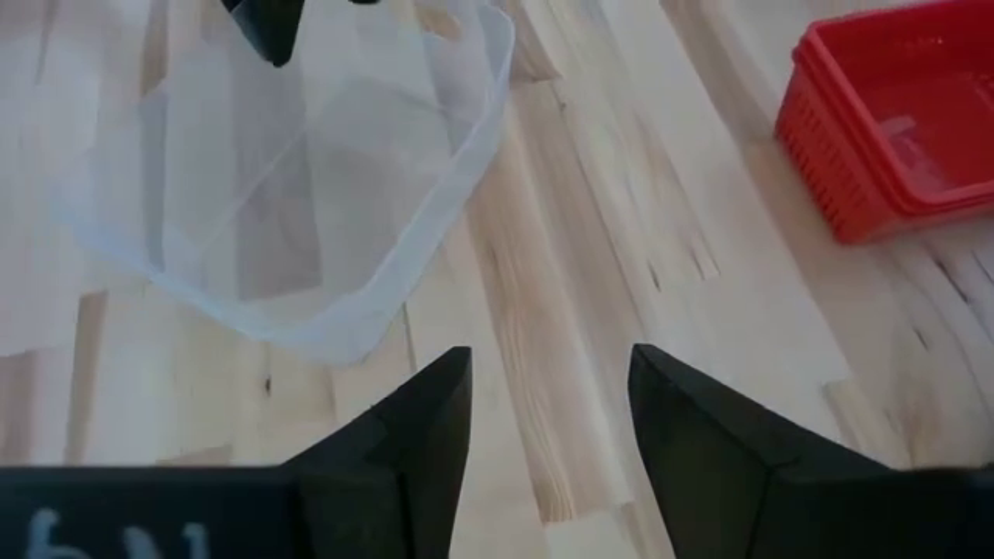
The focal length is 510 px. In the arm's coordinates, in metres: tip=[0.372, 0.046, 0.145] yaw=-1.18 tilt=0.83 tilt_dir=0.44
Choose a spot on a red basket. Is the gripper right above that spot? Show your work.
Red basket: at (920, 132)
Spot straight below the gripper: (542, 465)
Error right in the picture ≈ 0.241 m
Error up in the picture ≈ 0.196 m
Picture right, in the arm's axes = (cos(yaw), sin(yaw)) = (cos(-1.18), sin(-1.18)) = (0.381, -0.925)
Picture up, in the arm's axes = (-sin(yaw), cos(yaw)) = (0.925, 0.381)
Move = error right × picture right + error up × picture up = 0.241 × (0.381, -0.925) + 0.196 × (0.925, 0.381) = (0.273, -0.148) m
Goal = tip + move = (0.372, 0.046) + (0.273, -0.148) = (0.645, -0.102) m
Distance to move = √(0.273² + (-0.148)²) = 0.311 m
Lined up (within 0.02 m)? 0.311 ≥ 0.02, so no
